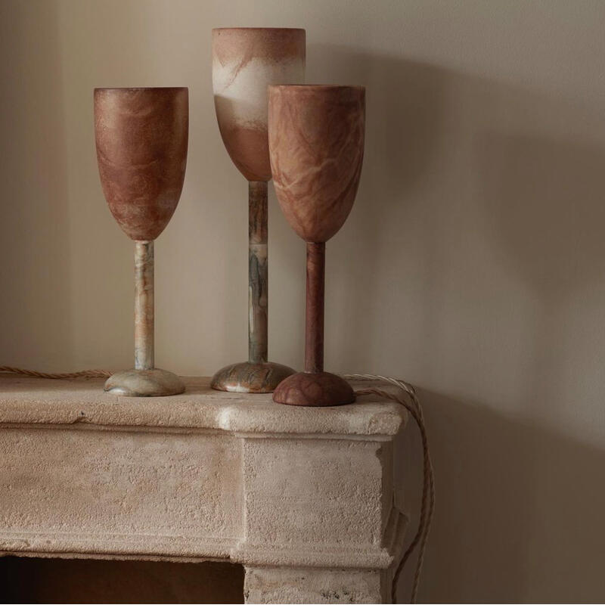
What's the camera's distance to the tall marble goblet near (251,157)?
1.85 m
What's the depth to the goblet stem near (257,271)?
1.89 m
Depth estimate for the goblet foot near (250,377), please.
1.86 m
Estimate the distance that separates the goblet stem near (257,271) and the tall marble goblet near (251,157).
0.15 m
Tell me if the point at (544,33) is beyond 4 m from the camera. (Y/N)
N
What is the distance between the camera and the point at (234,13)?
1.95 m
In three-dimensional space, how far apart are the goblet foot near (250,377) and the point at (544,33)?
0.62 m
